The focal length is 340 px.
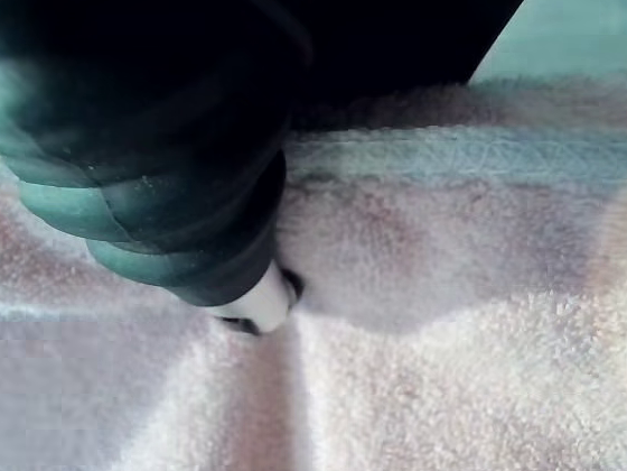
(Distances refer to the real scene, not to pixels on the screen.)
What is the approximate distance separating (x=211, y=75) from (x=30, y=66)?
0.021m

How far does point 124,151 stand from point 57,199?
17mm

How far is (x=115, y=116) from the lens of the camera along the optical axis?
0.139ft

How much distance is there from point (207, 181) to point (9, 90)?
2.5 cm

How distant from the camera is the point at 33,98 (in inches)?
1.54

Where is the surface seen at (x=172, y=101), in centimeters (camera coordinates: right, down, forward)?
(-1.9, -1.8, 4.5)

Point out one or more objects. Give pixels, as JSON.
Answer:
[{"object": "towel", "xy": [458, 356]}]

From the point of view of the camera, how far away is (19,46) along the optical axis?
0.116 ft

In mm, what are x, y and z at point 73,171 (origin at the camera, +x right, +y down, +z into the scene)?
(-35, -9, 48)

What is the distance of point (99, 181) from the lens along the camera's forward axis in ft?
0.164

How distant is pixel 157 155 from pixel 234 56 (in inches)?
0.71

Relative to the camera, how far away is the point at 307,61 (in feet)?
0.192

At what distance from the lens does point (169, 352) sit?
0.303ft

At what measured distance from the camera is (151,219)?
53mm

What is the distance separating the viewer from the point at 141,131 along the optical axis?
0.045 metres
